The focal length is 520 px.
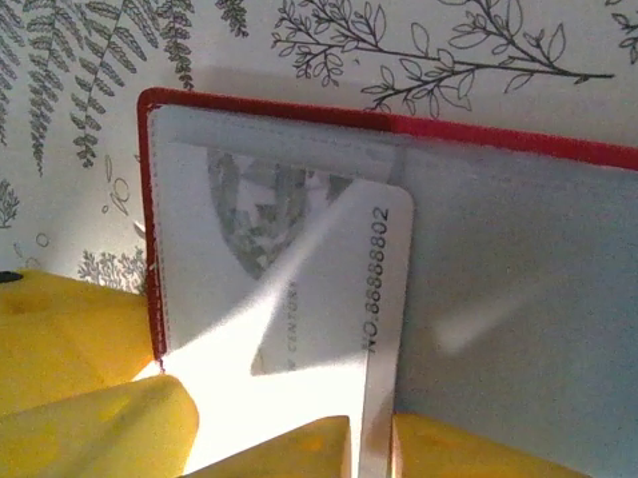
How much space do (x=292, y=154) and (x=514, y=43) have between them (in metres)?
0.04

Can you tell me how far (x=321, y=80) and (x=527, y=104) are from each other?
0.125 ft

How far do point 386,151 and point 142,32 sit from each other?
0.07 metres

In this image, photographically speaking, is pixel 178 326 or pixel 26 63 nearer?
pixel 178 326

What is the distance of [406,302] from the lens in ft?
0.28

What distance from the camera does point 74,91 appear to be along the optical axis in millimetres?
138

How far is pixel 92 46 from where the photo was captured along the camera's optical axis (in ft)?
0.42

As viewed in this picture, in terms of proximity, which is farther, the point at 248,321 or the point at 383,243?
the point at 248,321

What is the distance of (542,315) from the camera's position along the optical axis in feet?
0.24

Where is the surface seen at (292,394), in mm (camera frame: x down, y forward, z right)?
(30, 103, -5)

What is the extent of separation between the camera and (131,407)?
0.10 meters

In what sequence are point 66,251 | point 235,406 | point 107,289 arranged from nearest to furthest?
point 235,406 → point 107,289 → point 66,251

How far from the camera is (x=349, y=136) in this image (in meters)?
0.08

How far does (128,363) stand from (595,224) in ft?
0.37

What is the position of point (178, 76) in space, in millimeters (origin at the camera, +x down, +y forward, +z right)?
(-35, 117, -31)

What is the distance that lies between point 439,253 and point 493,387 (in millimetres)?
23

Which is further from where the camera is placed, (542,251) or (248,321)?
(248,321)

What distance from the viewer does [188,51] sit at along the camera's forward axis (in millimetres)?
113

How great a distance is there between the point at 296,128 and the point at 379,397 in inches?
1.92

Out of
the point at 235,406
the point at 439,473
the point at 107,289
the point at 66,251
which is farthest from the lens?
the point at 66,251

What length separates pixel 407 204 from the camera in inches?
3.13

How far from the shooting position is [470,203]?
0.07m

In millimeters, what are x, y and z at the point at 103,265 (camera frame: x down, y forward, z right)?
(7, 151, -60)
